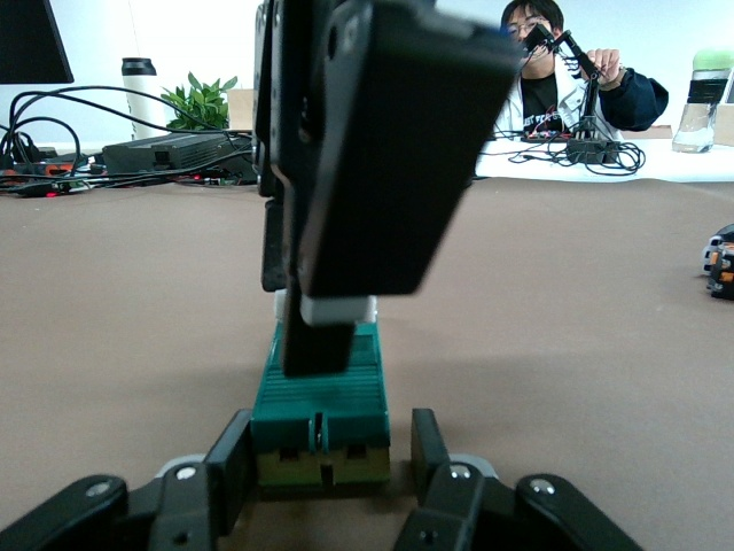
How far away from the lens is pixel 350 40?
0.085m

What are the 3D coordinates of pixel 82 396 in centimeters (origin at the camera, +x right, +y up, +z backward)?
(-12.8, -5.1, -19.5)

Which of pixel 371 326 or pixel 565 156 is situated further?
pixel 565 156

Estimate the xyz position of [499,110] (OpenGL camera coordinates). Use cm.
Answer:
(2.7, 3.5, -9.1)

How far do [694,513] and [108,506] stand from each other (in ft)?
0.539

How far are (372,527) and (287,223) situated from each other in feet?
0.308

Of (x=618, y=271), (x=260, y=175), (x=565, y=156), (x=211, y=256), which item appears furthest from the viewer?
(x=565, y=156)

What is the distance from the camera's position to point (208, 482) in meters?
0.110

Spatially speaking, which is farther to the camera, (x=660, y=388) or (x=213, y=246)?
(x=213, y=246)

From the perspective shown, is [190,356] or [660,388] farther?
[190,356]

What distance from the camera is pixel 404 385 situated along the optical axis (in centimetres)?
19.9

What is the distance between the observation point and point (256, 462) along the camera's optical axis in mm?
141

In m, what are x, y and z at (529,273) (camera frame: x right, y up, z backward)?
(0.114, 0.005, -0.320)

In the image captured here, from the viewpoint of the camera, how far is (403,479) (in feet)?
0.492

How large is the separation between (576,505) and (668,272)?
27.6 centimetres

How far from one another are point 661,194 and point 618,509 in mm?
537

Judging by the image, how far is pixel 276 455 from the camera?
0.455ft

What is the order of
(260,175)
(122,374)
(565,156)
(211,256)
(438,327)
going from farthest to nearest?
(565,156)
(211,256)
(438,327)
(122,374)
(260,175)

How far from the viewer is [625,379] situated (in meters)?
0.199

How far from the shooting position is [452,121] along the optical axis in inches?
3.58

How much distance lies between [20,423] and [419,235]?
18.4cm

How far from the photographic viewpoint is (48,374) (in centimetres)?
21.1

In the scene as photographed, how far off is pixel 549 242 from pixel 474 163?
1.035ft
